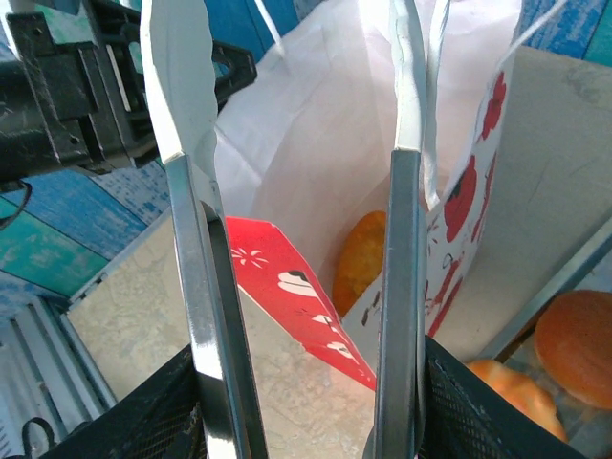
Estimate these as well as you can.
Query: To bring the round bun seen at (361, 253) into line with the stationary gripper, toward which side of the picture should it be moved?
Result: Left.
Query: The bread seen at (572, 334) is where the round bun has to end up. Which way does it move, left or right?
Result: Right.
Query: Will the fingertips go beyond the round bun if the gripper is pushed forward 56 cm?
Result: Yes.
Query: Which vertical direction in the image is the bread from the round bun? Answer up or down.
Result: Down.
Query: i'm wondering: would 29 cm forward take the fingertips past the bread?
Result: Yes.
